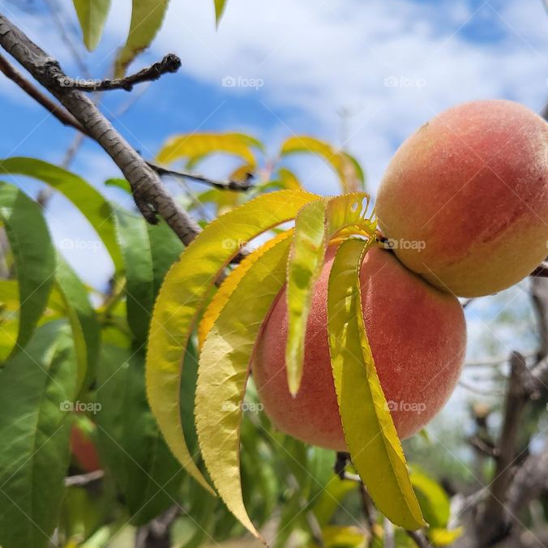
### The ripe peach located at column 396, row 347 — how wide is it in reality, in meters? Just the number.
0.066

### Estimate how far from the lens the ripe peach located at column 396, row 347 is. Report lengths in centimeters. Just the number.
34.3

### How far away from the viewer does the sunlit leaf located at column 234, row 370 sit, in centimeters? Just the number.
31.1

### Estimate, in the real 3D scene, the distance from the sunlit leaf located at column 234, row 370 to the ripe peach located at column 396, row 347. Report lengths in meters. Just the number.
0.059

